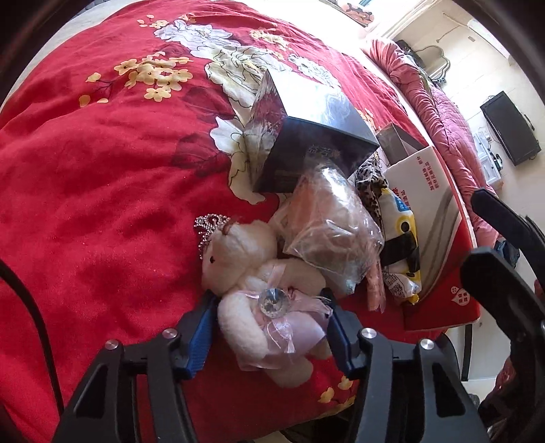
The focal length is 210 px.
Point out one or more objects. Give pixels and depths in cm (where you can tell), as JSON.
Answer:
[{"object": "leopard-print cloth", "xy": [370, 184], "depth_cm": 14.0}, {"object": "red-and-white carton", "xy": [439, 218], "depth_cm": 14.6}, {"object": "small silver crown", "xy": [211, 227]}, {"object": "yellow-and-white packet", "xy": [391, 220], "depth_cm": 14.5}, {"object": "white teddy bear", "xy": [252, 273], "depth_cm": 10.2}, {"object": "clear gem", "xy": [271, 302]}]

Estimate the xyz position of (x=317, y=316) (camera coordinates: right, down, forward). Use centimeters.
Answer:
(2.3, 3.7, 9.3)

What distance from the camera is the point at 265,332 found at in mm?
88

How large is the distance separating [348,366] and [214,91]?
0.229 metres

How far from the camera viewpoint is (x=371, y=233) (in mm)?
103

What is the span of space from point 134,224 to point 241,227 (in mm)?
64

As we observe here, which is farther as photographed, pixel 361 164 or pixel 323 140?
pixel 361 164

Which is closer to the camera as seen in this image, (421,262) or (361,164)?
(361,164)

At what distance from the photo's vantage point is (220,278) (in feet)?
0.336

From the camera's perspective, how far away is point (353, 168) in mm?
143

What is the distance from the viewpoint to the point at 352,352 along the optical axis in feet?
0.224

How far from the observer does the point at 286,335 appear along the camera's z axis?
87 mm

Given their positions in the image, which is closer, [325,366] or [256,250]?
[256,250]

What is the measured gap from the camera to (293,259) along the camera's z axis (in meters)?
0.105

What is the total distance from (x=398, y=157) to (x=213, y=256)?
28.9 cm

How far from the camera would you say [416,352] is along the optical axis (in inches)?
2.39

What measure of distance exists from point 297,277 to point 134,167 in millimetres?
120

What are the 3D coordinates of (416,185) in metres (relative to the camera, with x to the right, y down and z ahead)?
(0.144, -0.053, 0.165)
